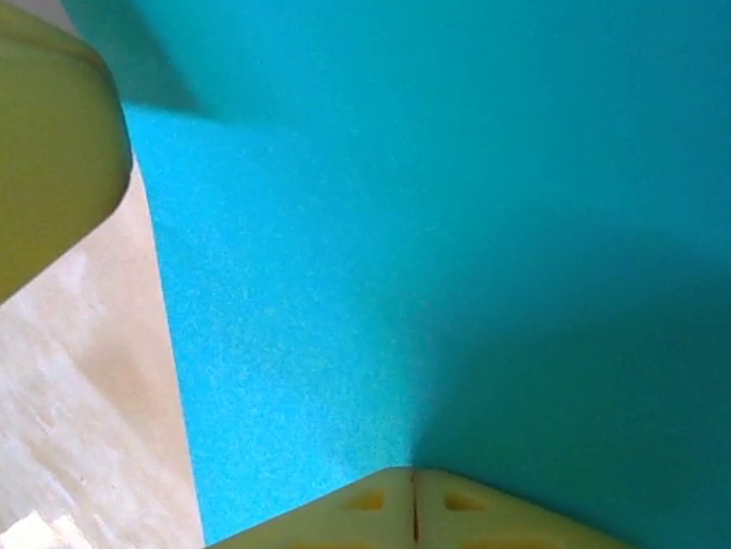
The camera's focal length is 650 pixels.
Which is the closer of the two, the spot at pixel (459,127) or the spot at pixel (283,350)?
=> The spot at pixel (459,127).
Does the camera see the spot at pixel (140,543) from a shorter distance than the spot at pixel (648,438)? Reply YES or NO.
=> NO.
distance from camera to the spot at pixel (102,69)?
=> 6.5 centimeters.
